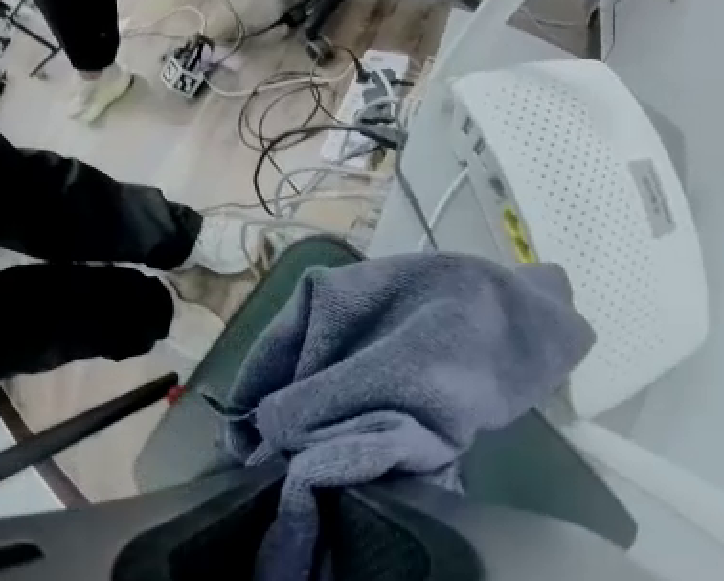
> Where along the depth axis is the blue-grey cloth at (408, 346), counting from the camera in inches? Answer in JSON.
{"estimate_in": 3.9}
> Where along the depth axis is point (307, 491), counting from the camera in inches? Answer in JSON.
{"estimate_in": 3.0}
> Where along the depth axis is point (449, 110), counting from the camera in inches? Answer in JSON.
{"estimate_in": 6.6}
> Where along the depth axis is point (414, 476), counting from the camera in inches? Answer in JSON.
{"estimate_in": 3.5}
